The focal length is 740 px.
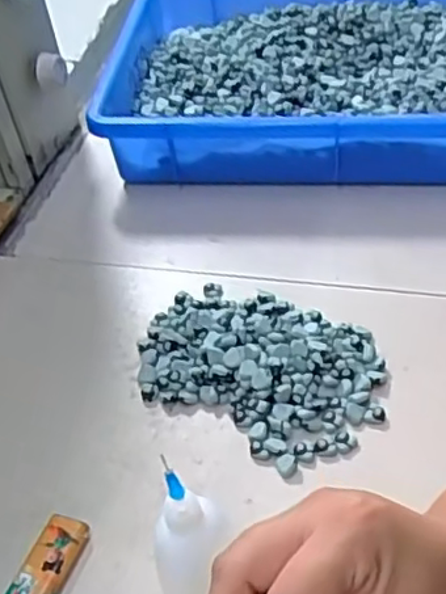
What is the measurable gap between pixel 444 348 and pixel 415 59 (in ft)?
0.987

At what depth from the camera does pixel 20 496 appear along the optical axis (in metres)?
0.401

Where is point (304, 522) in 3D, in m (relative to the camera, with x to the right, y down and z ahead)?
(0.030, 0.083, 0.265)

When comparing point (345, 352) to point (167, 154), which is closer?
point (345, 352)

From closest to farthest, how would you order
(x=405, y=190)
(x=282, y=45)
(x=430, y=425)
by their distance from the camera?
(x=430, y=425), (x=405, y=190), (x=282, y=45)

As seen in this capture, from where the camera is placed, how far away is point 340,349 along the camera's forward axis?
452 millimetres

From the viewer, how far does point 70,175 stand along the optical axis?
639 mm

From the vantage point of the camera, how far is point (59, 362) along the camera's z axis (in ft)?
1.579

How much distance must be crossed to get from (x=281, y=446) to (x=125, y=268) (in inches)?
7.81

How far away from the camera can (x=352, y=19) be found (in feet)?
2.260

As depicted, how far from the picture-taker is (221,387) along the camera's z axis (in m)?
0.442

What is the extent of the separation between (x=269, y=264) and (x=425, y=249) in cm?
10.9

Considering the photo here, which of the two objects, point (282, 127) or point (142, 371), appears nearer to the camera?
point (142, 371)

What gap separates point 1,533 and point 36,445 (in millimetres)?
56

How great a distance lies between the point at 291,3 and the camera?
0.702 meters

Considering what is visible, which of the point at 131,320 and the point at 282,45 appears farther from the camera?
the point at 282,45

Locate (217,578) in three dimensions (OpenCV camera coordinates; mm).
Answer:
(-2, 101, 257)

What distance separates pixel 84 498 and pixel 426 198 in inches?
13.66

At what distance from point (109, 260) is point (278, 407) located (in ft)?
0.640

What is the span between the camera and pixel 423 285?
1.626 feet

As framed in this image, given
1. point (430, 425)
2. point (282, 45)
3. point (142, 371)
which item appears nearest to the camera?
point (430, 425)

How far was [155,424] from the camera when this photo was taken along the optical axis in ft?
1.433

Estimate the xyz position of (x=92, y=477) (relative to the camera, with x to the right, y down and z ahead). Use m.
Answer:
(-0.073, 0.101, 0.412)
